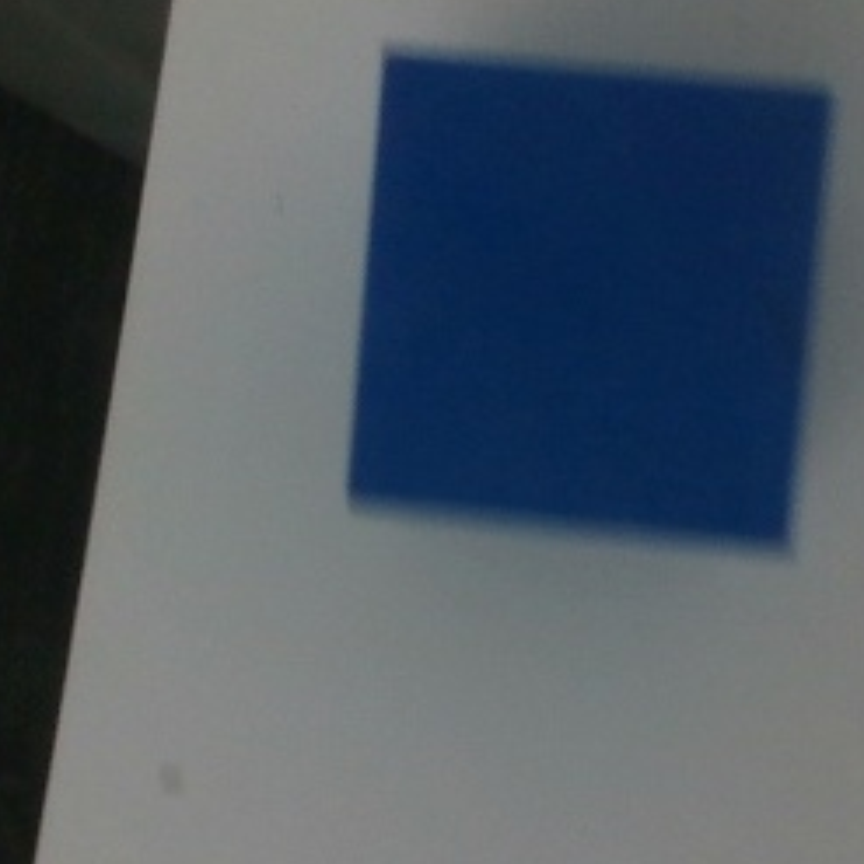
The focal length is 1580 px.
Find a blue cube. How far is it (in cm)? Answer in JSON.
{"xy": [589, 292], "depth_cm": 18.3}
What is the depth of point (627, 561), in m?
0.227
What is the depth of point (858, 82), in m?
0.222
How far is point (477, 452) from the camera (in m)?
0.188
